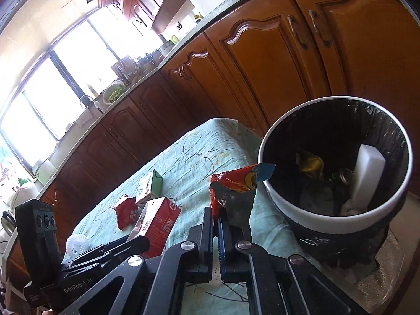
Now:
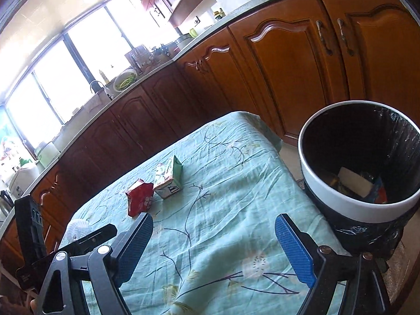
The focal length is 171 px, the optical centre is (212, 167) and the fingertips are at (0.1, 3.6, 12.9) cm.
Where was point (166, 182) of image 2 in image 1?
[146, 196]
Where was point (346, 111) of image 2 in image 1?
[317, 109]
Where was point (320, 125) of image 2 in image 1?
[289, 128]
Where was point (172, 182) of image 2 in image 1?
[151, 196]
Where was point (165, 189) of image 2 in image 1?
[146, 202]
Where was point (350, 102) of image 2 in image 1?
[322, 99]
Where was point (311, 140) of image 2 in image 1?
[279, 145]
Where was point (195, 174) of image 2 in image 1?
[172, 187]
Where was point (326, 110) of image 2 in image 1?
[294, 111]
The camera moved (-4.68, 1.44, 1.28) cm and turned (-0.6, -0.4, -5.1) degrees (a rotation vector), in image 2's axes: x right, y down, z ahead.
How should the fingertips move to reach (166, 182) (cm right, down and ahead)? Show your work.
Match in image 1: (146, 196)
Lens distortion: too large to triangulate
Depth ≈ 29.0 cm
Right of the camera ≈ -8.1 cm
Down from the camera ≈ 2.5 cm
From the fingertips = (right, down, depth) − fingertips = (-8.1, 2.5, 29.0) − (0.1, 3.6, 12.9) = (-8.2, -1.1, 16.1) cm
Between the fingers? no
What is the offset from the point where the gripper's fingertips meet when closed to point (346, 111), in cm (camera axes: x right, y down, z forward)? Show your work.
Match in image 1: (317, 109)
Lens distortion: too large to triangulate
Depth ≈ 20.1 cm
Right of the camera ≈ 21.8 cm
Down from the camera ≈ -9.2 cm
From the fingertips = (right, down, depth) − fingertips = (21.8, -9.2, 20.1) − (0.1, 3.6, 12.9) = (21.7, -12.8, 7.2) cm
Between the fingers? no
